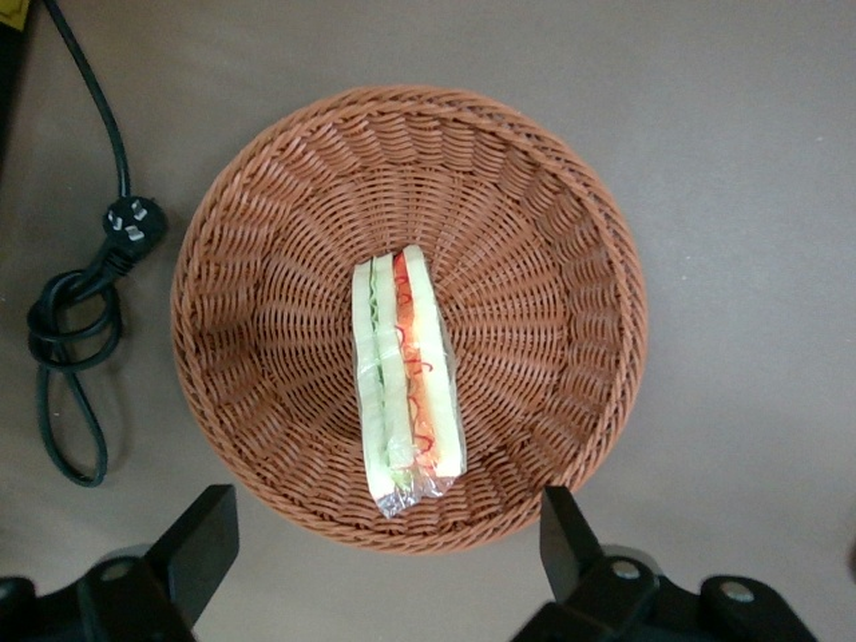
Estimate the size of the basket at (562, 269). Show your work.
Real size: about 28.9 cm
Edges: (171, 320), (646, 320)
Apparent size = 646 - 171 = 475 px
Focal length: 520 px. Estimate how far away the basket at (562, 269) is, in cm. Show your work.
Depth = focal length * real size / apparent size = 520 * 28.9 / 475 = 31.6 cm
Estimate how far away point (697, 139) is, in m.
0.34
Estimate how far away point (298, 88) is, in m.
0.34
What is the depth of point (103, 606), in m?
0.09
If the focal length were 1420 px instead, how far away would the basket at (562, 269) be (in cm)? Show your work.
Depth = focal length * real size / apparent size = 1420 * 28.9 / 475 = 86.4 cm
